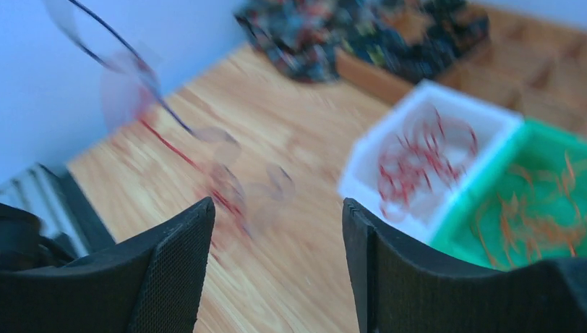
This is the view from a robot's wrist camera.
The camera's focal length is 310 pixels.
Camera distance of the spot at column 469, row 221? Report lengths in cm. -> I'd estimate 34.3 centimetres.
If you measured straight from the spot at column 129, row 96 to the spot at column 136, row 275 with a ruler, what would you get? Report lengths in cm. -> My estimate is 66.6 centimetres.
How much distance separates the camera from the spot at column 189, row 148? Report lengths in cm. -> Depth: 53.4 centimetres.
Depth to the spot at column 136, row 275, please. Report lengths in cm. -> About 7.3 centimetres from the camera.
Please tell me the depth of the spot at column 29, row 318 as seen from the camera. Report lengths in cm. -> Estimated at 4.7 centimetres.
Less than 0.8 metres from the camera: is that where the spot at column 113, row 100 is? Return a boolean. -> true
